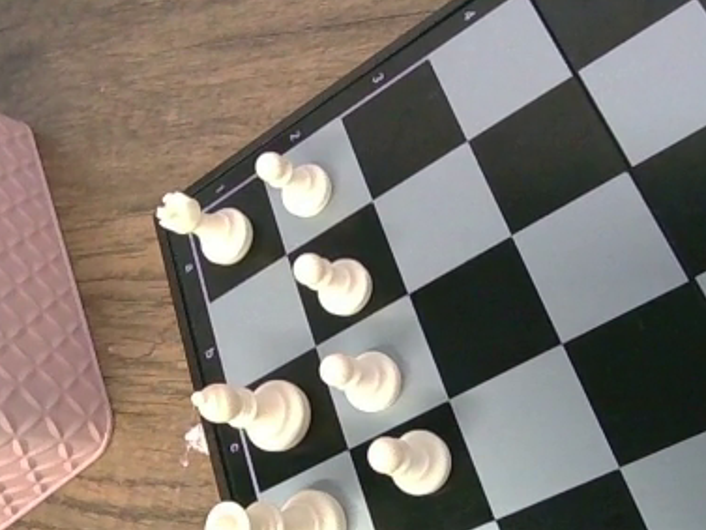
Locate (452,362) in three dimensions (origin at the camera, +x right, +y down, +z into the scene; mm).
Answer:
(25, 25, 185)

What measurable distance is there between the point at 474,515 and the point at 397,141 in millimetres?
106

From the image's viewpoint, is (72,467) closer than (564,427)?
No

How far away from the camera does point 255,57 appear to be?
27.9cm

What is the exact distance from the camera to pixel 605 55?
0.19 m

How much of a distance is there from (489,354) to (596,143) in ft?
0.19

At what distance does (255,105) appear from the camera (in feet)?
0.89

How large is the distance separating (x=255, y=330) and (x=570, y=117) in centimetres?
10.7

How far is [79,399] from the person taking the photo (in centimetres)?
25.7

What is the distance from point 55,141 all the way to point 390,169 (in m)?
0.19

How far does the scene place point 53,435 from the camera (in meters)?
0.24

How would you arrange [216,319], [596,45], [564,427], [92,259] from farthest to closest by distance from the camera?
[92,259] → [216,319] → [596,45] → [564,427]

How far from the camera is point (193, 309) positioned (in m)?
0.24

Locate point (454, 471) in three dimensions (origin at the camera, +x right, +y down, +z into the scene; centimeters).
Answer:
(2.5, 5.1, 17.6)

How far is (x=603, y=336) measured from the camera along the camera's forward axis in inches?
6.56

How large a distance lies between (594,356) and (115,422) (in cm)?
17.7

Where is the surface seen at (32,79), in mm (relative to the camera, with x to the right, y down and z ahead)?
(-148, -85, 353)

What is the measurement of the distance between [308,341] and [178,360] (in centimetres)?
6.9

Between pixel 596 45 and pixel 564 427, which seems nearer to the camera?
pixel 564 427

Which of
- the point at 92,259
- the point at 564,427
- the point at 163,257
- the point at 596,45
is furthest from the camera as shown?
the point at 92,259

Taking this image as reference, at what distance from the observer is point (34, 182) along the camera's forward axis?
0.32m

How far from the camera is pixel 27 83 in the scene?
35.4 cm

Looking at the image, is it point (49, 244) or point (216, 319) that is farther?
point (49, 244)
